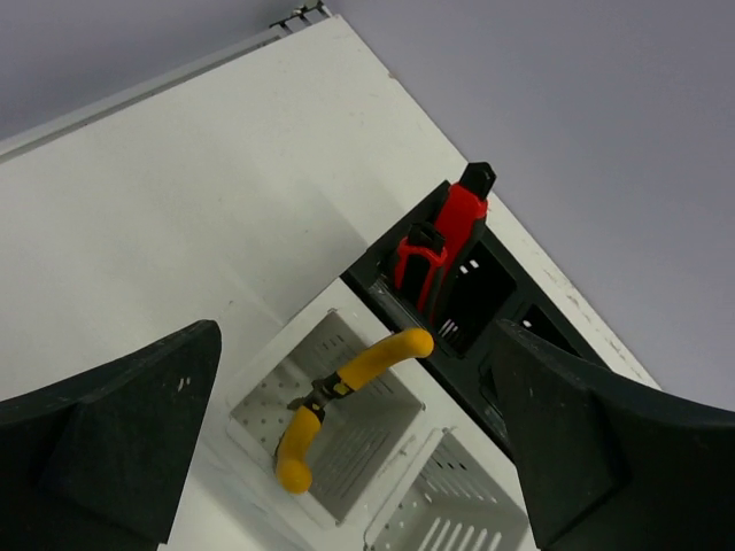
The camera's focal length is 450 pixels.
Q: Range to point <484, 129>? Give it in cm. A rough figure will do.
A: 47 cm, roughly.
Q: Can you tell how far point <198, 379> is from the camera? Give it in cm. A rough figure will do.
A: Point <198, 379> sits about 13 cm away.
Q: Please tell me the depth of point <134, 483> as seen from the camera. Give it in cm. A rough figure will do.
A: Around 10 cm.
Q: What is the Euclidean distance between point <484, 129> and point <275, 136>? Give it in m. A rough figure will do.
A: Estimated: 0.22 m.
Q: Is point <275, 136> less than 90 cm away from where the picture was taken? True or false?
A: true
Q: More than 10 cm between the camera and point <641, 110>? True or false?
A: true
